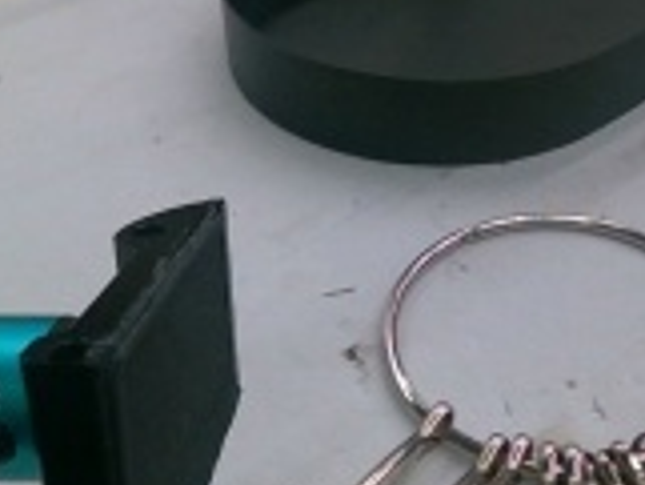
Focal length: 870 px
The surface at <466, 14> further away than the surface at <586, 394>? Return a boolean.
true

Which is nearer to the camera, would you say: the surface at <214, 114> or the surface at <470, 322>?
the surface at <470, 322>

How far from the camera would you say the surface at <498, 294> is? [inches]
around 8.8 inches

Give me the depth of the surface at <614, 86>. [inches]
around 10.4 inches

